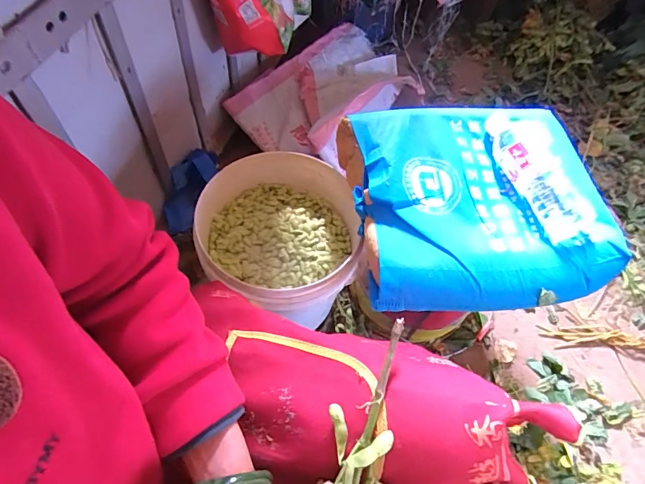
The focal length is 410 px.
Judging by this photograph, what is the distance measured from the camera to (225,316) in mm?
434

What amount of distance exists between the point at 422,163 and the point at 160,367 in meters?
0.454

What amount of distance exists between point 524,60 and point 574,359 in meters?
0.922

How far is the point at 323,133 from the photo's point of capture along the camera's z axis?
0.921 meters

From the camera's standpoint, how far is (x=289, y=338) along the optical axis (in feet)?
1.337

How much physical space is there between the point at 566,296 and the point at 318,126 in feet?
1.946

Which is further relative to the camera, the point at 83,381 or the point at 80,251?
the point at 80,251

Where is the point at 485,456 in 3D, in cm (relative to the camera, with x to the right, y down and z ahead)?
(13.8, 18.1, 34.9)

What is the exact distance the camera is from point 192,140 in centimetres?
95.3

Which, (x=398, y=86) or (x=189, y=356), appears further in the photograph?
(x=398, y=86)

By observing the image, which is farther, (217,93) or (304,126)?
(304,126)

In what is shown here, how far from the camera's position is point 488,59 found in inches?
53.31

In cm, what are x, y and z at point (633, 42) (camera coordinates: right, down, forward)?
(94.4, -60.6, 128.0)

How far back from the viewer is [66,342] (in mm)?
215

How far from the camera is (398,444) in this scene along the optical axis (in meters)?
0.351

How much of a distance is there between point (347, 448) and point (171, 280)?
21.1cm

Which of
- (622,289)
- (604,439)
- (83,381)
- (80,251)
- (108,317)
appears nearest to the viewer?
(83,381)

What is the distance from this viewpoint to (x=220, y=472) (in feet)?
1.041

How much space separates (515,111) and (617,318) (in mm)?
578

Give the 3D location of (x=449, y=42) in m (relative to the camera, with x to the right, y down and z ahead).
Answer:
(0.414, -0.651, 1.369)

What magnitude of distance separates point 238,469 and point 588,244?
52.9 centimetres

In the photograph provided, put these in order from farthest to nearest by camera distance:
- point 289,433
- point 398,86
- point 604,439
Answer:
point 398,86, point 604,439, point 289,433

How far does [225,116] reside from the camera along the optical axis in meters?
1.015
